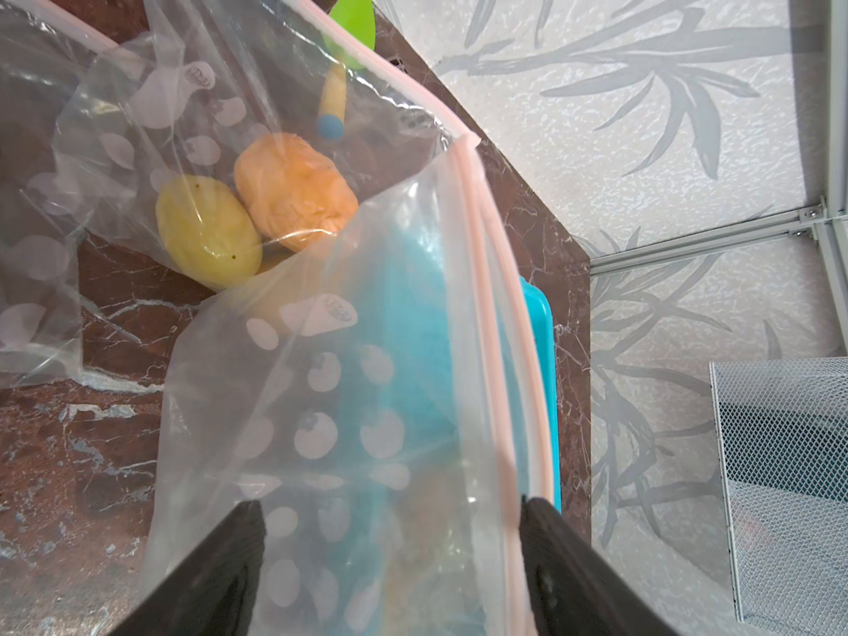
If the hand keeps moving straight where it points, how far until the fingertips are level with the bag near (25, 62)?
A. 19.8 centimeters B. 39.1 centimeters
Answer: A.
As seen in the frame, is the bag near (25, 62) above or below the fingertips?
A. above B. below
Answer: A.
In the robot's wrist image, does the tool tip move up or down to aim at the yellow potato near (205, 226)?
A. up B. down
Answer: A.
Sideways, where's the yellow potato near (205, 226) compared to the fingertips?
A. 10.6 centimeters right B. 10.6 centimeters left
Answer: B.
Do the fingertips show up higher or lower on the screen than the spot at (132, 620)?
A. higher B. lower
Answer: A.
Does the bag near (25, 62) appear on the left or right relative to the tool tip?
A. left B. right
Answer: A.
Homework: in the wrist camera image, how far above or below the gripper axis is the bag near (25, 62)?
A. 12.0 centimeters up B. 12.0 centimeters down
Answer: A.
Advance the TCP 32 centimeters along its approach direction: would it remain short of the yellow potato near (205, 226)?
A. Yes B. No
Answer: B.
